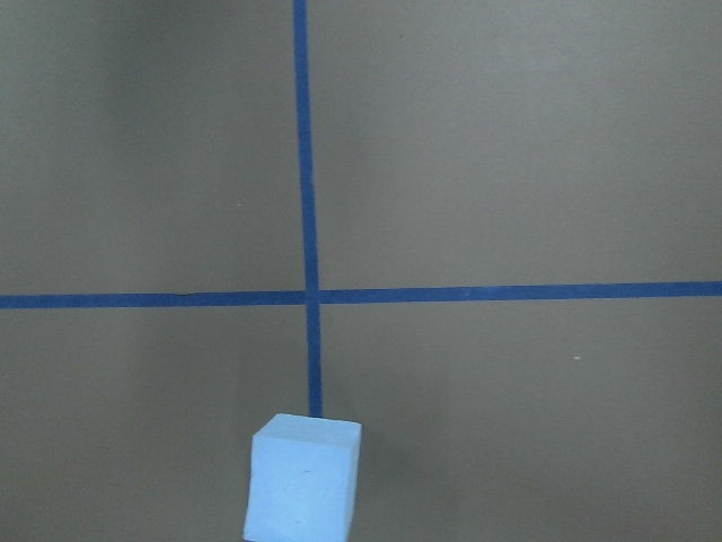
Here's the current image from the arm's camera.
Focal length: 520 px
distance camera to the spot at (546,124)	14.3 inches
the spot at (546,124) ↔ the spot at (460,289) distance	5.1 inches
